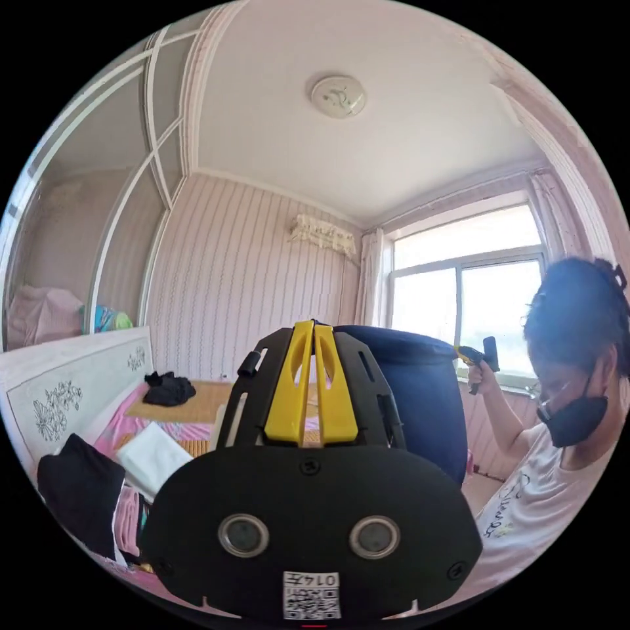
Q: How far is point (378, 250) from me, looking through this camera?
A: 110.0 inches
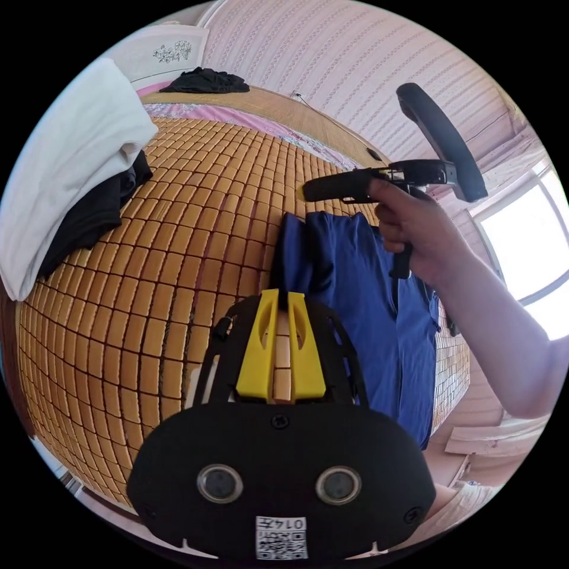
Q: How far is point (277, 185) from me, looking through this camera?
A: 11.3 inches
